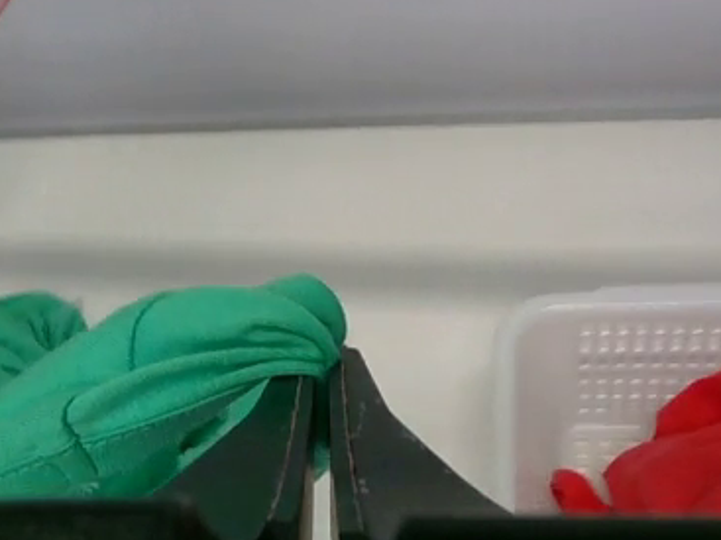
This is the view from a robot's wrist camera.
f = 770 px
Can you tell if pixel (128,487) is more than 19cm away from the camera? Answer yes or no.
no
So is pixel (529,275) further from the camera than 100cm, would you say? Answer yes or no.
no
Identify the one closer to the camera: pixel (116,326) or pixel (454,268). Answer in a sentence.
Weighing pixel (116,326) against pixel (454,268) for camera distance, the nearer is pixel (116,326).
Depth estimate for pixel (77,328), please. I need it in centimeters. Answer in a sentence.
Pixel (77,328) is at a depth of 64.8cm.
what's the real distance pixel (454,268) to pixel (77,328)
I need it in centimeters. Answer in a sentence.
Between pixel (454,268) and pixel (77,328), the distance is 32.5cm.
Pixel (678,266) is how far from pixel (128,487) in centimeters? Answer in a sentence.
The Euclidean distance from pixel (128,487) to pixel (678,266) measures 55.3cm.
Range to pixel (678,266) in centimeters? Answer in a sentence.
The z-distance from the camera to pixel (678,266) is 60.0cm.
